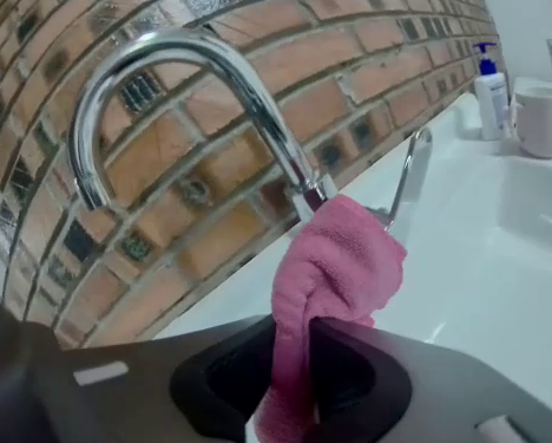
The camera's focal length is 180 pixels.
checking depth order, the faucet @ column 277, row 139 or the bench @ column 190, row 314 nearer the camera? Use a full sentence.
Comparing how far the faucet @ column 277, row 139 and the bench @ column 190, row 314 are from the camera, the nearer is the faucet.
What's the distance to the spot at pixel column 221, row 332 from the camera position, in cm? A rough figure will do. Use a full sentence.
The spot at pixel column 221, row 332 has a depth from the camera of 8 centimeters.
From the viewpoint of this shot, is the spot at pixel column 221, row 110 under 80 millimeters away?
no
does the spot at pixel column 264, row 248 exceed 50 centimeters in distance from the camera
no
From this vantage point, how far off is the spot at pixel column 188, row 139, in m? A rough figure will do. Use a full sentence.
Looking through the camera, the spot at pixel column 188, row 139 is about 0.17 meters away.
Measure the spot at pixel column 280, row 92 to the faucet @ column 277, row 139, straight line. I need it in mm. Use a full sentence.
Between the spot at pixel column 280, row 92 and the faucet @ column 277, row 139, the distance is 98 millimeters.
